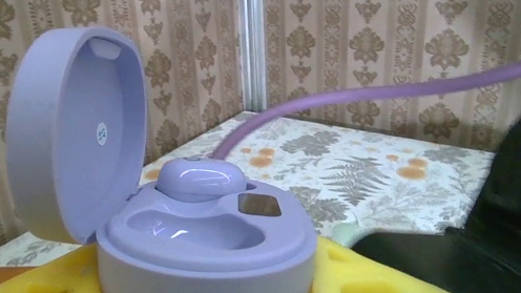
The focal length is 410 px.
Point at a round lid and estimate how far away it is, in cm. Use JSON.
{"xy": [77, 106], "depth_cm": 8.0}
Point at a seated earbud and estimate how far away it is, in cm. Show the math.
Pixel: (189, 180)
Edge pixels: (158, 180), (245, 180)
Size in pixels = 245 - 158 = 87 px
Actual size ≈ 2.0 cm
Depth = focal length × actual size / size in pixels = 410 × 2.0 / 87 = 9.4 cm
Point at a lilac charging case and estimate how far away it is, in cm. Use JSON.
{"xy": [205, 277], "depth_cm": 5.6}
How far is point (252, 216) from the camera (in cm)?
7.7
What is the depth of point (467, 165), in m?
0.642
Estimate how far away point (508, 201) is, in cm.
15.9
